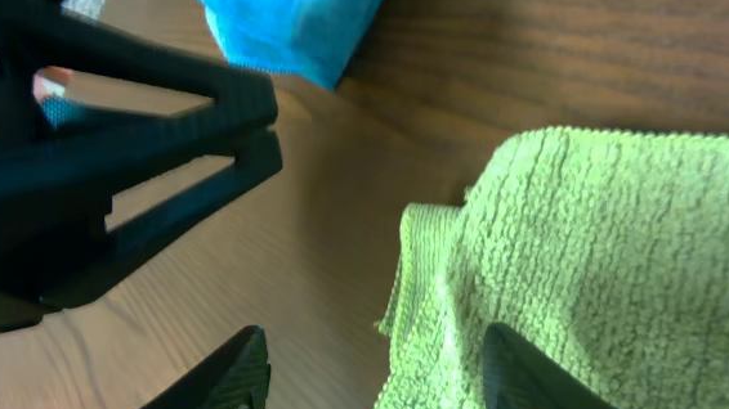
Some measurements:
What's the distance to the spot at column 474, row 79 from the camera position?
0.192 meters.
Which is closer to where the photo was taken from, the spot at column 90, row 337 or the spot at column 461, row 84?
Closer: the spot at column 461, row 84
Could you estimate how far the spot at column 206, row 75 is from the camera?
It's 0.115 meters away.
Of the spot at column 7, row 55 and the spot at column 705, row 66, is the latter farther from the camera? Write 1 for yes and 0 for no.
1
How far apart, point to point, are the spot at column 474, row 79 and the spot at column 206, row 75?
That's roughly 0.124 meters.
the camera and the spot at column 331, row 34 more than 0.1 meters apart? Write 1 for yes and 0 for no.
1
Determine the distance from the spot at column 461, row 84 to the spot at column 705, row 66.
It comes to 0.091 meters.
